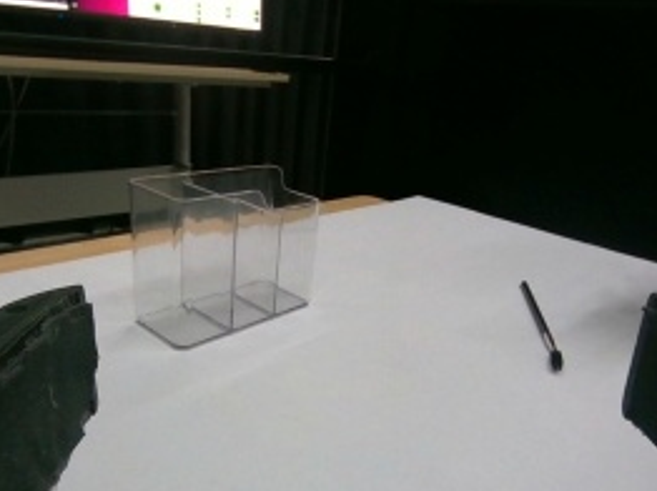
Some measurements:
In reality, the organiser at pixel 221,251 is 13.5 cm wide.
Given the organiser at pixel 221,251 and the pen at pixel 540,326, the farther one from the lens is the pen.
The actual distance between the pen at pixel 540,326 and the organiser at pixel 221,251 is close to 26.4 cm.
